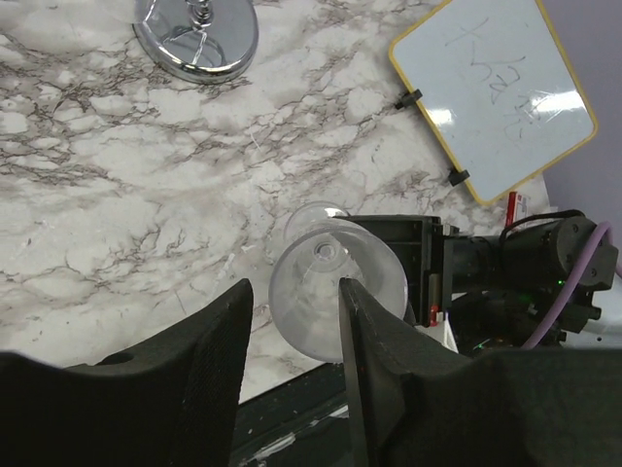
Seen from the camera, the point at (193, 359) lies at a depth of 7.4 centimetres.
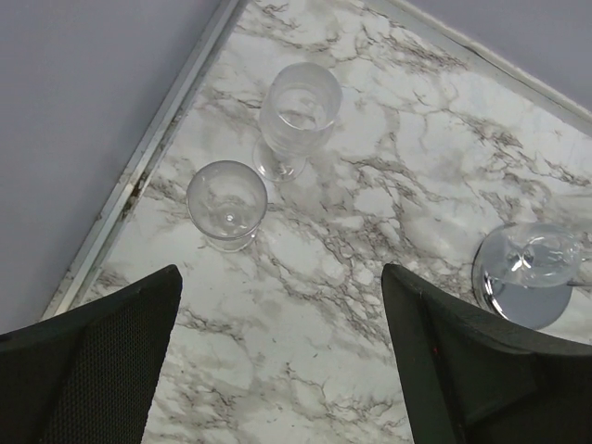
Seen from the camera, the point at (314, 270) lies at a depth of 45.8 centimetres.
